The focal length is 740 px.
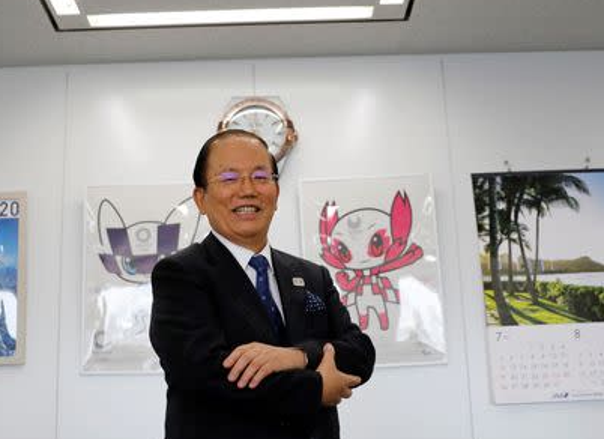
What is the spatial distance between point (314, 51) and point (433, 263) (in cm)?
125

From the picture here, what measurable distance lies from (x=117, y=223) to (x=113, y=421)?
961 mm

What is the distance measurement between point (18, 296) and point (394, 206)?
1.93 m

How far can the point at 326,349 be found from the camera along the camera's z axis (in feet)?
5.32

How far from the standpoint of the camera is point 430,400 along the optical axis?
361 centimetres

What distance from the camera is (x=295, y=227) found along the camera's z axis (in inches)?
147

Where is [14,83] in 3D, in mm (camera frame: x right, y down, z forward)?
(-1544, -730, 3839)

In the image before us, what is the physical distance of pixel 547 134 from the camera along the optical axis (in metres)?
3.96

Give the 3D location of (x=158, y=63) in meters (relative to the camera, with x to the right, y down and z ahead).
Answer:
(-0.77, -0.84, 3.89)

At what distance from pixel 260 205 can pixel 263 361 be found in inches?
16.1

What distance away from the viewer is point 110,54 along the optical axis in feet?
12.3

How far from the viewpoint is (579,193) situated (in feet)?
12.7

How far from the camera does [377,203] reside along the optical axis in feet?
12.3

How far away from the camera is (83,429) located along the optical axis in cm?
349

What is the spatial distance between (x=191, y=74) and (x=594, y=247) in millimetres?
2251

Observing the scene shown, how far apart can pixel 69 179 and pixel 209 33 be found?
3.42 feet

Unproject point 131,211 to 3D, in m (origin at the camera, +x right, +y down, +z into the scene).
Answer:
(-0.86, -0.04, 3.67)

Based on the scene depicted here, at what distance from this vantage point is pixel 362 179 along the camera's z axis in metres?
3.77
